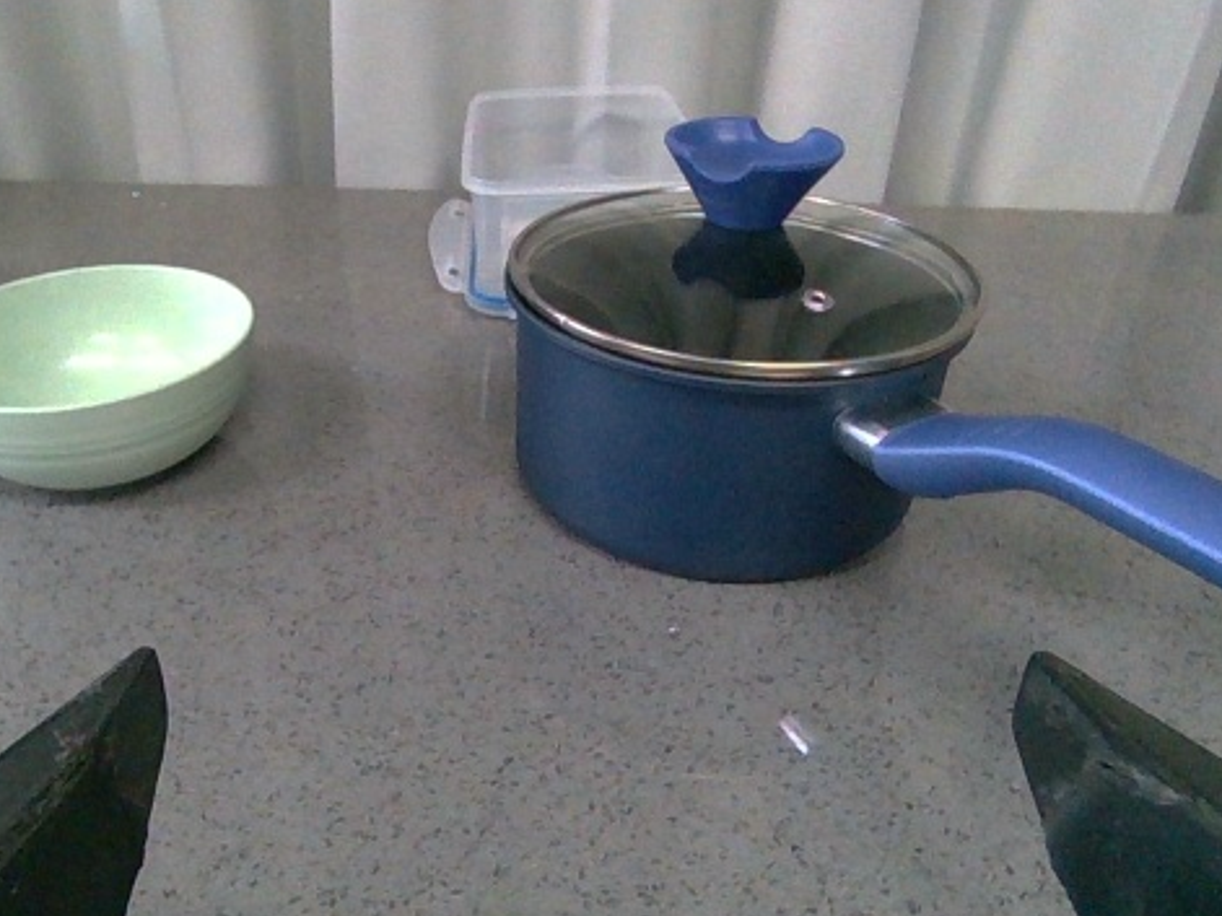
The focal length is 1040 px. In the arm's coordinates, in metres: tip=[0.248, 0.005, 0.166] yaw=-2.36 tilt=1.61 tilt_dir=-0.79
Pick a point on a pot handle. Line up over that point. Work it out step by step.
Pot handle: at (1207, 525)
Going straight down, the gripper lands: below the image
Gap right in the image ≈ 0.157 m
Gap up in the image ≈ 0.124 m
Image right, in the arm's axes = (cos(yaw), sin(yaw)) = (cos(-2.36), sin(-2.36)) = (-0.710, -0.704)
Image up, in the arm's axes = (-sin(yaw), cos(yaw)) = (0.704, -0.710)
Move = gap right * image right + gap up * image up = 0.157 * (-0.710, -0.704) + 0.124 * (0.704, -0.710) = (-0.024, -0.199) m
New position = tip + move = (0.248, 0.005) + (-0.024, -0.199) = (0.224, -0.194) m
Distance to move = sqrt((-0.024)^2 + (-0.199)^2) = 0.200 m
Lined up before moving (within 0.02 m)? 0.200 >= 0.02, so no
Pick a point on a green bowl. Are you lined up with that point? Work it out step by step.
Green bowl: at (73, 380)
Going straight down, the gripper lands: below the image
Gap right in the image ≈ -0.204 m
Gap up in the image ≈ 0.353 m
Image right, in the arm's axes = (cos(yaw), sin(yaw)) = (cos(-2.36), sin(-2.36)) = (-0.710, -0.704)
Image up, in the arm's axes = (-sin(yaw), cos(yaw)) = (0.704, -0.710)
Move = gap right * image right + gap up * image up = -0.204 * (-0.710, -0.704) + 0.353 * (0.704, -0.710) = (0.393, -0.107) m
New position = tip + move = (0.248, 0.005) + (0.393, -0.107) = (0.641, -0.102) m
Distance to move = sqrt(0.393^2 + (-0.107)^2) = 0.407 m
Lined up (within 0.02 m)? 0.407 >= 0.02, so no
